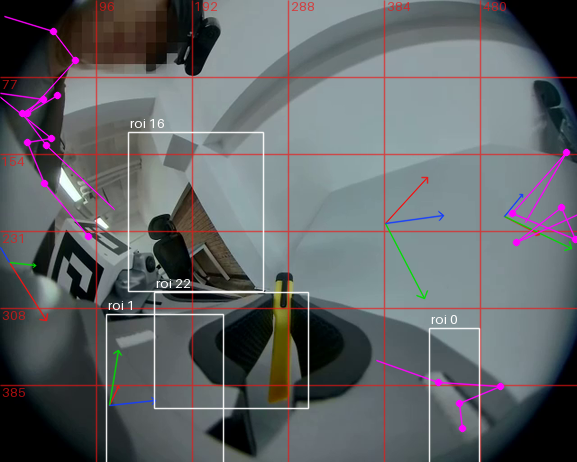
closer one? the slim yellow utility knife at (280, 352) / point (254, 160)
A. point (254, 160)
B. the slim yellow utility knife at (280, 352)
B

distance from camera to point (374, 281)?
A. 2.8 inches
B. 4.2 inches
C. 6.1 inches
C

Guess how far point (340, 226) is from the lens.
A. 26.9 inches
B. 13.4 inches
B

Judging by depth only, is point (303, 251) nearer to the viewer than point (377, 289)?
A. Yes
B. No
B

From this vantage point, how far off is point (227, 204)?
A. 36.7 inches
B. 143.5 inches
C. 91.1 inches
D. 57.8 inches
A

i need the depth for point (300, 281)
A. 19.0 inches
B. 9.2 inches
B

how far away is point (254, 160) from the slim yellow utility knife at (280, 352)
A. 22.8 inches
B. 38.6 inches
B

